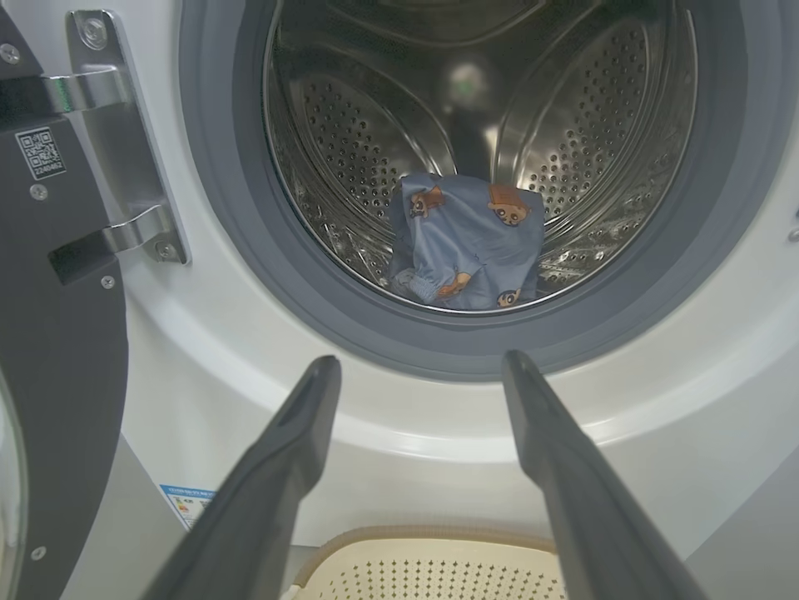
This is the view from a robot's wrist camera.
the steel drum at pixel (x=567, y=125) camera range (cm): 57
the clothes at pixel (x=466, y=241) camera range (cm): 39
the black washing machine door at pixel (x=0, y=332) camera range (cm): 18
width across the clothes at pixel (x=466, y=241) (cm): 15
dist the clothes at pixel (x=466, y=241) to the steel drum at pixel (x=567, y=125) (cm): 29
